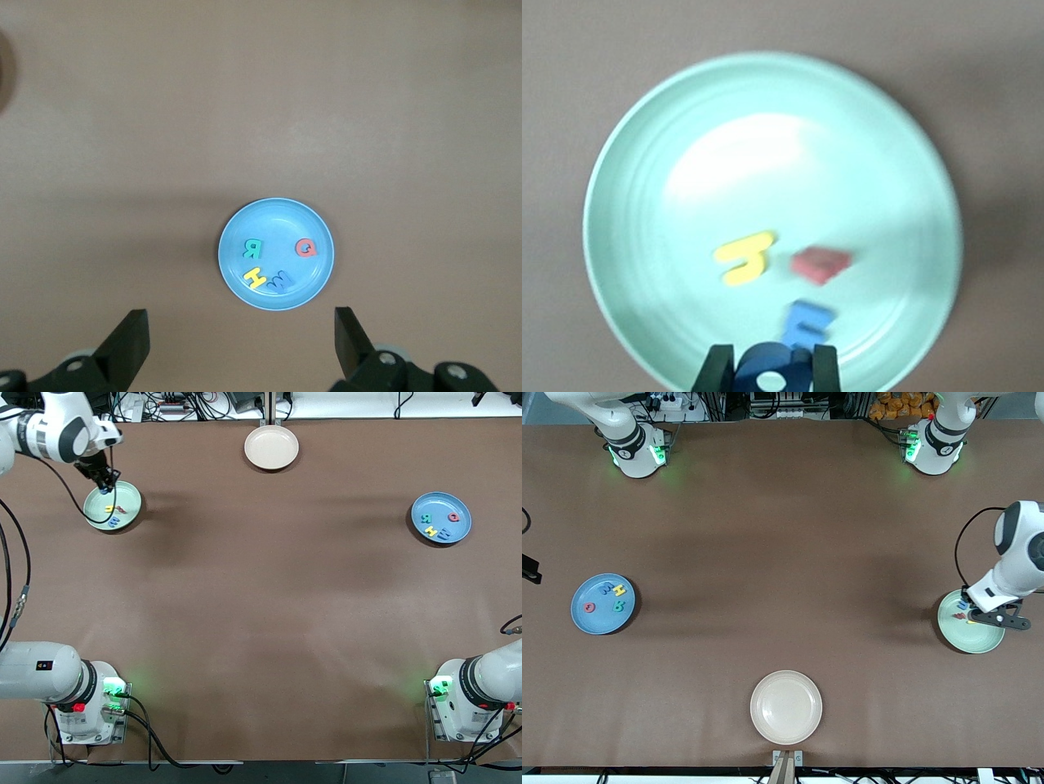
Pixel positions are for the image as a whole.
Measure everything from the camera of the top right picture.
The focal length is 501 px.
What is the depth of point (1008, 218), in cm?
26.4
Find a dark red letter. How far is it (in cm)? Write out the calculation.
Position in the image: (821, 263)
Edge pixels: (792, 261), (842, 269)
Span in the image = sqrt((842 - 792)^2 + (269 - 261)^2) = 51 px
Actual span ≈ 2.8 cm
Distance = focal length * actual span / span in the image = 501 * 2.8 / 51 = 27.5 cm
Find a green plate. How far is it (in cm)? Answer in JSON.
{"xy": [645, 143], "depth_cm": 27.0}
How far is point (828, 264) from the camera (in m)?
0.272
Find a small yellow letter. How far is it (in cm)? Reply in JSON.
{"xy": [745, 253], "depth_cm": 28.1}
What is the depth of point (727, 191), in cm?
27.8
